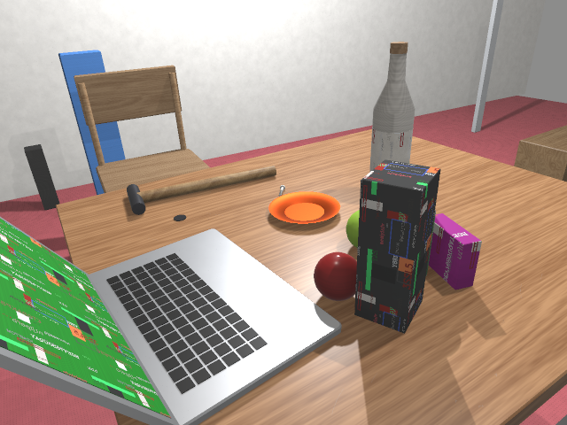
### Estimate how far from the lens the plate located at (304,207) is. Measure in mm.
828 millimeters

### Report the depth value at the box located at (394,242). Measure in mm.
467 millimeters

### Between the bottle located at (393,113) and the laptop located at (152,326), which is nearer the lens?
The laptop

